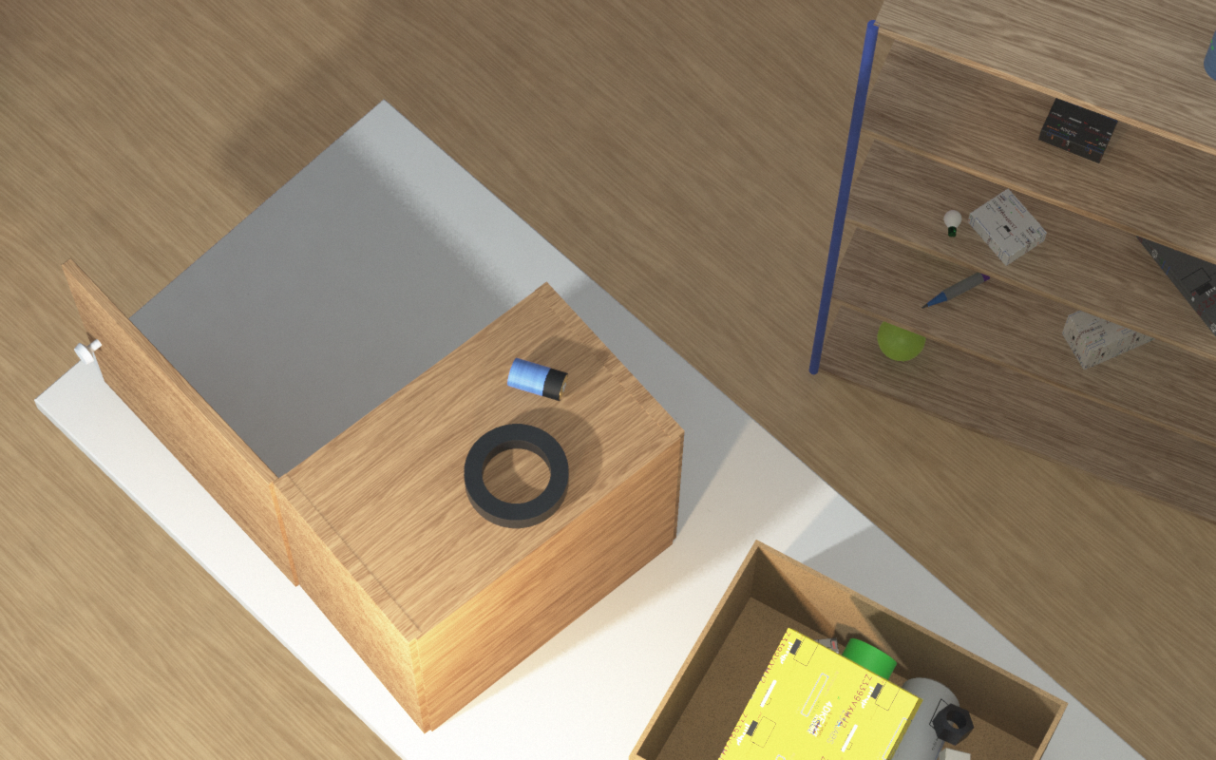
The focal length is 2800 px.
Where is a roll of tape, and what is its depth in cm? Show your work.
Pixel: (512, 441)
Endpoints: (464, 475), (568, 475)
Size in the image = 568 - 464 = 104 px
True size ≈ 11.5 cm
Distance = focal length · true size / size in the image = 2800 · 11.5 / 104 = 309.6 cm
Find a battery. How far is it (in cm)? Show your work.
Pixel: (537, 379)
Endpoints: (510, 371), (564, 387)
Size in the image = √((564 - 510)² + (387 - 371)²) = 56 px
True size ≈ 6.3 cm
Distance = focal length · true size / size in the image = 2800 · 6.3 / 56 = 315.0 cm
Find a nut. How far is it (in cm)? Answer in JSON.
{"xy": [949, 731], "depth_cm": 316.6}
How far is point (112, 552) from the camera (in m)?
4.391
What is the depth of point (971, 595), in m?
4.370
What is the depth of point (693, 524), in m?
3.423
